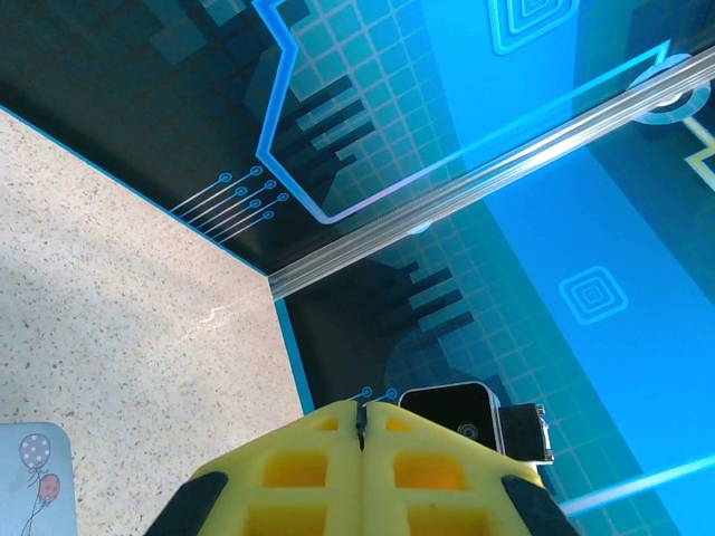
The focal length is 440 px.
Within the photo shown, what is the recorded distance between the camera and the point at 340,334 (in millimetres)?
783

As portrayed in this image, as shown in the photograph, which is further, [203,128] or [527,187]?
[527,187]

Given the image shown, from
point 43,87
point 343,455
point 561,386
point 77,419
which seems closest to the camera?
point 343,455

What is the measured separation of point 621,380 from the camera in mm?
595

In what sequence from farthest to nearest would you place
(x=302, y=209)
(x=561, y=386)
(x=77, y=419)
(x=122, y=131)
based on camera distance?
1. (x=302, y=209)
2. (x=561, y=386)
3. (x=122, y=131)
4. (x=77, y=419)

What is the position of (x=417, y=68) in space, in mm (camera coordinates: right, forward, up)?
(76, 553, 254)

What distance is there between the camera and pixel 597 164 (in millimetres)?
713

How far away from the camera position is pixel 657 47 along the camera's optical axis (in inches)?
26.00

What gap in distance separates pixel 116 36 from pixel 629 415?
0.744 meters

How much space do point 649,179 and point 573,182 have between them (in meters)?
0.108

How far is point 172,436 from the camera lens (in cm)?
40.8

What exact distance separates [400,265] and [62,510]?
0.626 metres

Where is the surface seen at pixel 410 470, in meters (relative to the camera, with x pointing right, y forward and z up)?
(0.009, 0.070, -0.033)

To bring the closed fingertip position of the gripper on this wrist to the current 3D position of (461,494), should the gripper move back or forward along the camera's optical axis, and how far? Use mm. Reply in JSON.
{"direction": "back", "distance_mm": 35}

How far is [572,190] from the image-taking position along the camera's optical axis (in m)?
0.715

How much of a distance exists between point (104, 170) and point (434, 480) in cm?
57.4

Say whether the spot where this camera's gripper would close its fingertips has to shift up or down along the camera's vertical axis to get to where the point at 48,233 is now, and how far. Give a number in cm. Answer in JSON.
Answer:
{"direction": "up", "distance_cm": 6.4}

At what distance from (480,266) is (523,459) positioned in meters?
0.576

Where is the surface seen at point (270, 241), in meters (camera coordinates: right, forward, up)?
(-0.150, 0.756, 0.044)

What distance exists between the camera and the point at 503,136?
28.39 inches

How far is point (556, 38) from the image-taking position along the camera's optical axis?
0.584m

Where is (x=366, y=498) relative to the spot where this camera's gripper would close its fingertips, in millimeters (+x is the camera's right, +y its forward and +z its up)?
(0, -36, 4)

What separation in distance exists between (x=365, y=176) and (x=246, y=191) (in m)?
0.189

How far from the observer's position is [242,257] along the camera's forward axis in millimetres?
767

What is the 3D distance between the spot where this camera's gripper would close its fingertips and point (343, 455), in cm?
2.6

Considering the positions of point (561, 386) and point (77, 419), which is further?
point (561, 386)

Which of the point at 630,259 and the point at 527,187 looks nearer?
the point at 630,259
